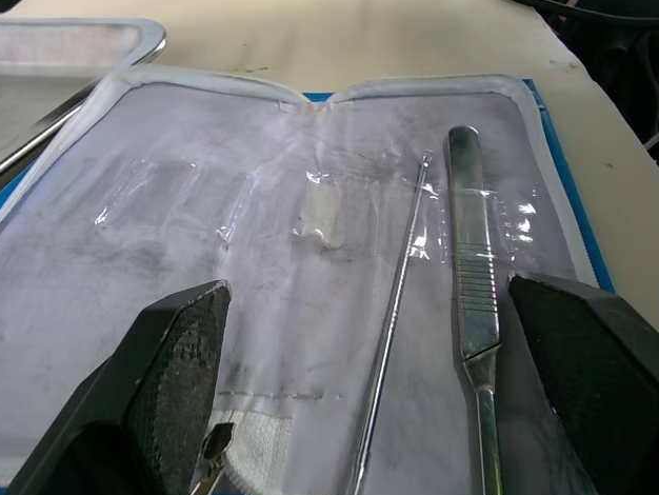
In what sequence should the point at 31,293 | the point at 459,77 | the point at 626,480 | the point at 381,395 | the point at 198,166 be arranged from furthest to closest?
the point at 459,77
the point at 198,166
the point at 31,293
the point at 381,395
the point at 626,480

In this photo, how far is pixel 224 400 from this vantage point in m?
0.089

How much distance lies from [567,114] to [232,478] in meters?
0.170

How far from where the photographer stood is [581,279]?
0.337ft

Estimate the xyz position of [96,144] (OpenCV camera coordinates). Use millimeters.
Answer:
(-89, -39, 156)

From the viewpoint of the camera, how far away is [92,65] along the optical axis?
0.775 ft

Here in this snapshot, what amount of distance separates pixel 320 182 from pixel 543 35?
0.544ft

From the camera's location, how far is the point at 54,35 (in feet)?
0.839

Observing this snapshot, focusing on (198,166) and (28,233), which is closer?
(28,233)

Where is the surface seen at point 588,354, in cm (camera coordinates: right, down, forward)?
(4.4, 1.8, 6.9)

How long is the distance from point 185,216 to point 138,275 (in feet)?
0.082

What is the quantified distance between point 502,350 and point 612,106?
129 millimetres

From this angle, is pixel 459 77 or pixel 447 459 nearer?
pixel 447 459

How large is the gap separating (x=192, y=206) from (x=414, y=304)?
7.7 centimetres

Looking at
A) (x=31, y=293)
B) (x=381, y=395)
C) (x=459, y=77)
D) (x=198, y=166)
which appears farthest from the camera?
(x=459, y=77)

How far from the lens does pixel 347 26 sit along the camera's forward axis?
0.817ft

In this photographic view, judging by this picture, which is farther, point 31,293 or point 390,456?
point 31,293

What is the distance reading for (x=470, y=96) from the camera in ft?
0.550

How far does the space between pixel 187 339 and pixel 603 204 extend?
12.6 centimetres

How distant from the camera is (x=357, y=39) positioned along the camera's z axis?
0.234 meters

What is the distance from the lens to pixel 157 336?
66mm

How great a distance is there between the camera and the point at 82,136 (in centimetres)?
16.1

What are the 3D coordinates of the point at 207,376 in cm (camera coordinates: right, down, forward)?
(-2.5, 2.6, 8.3)
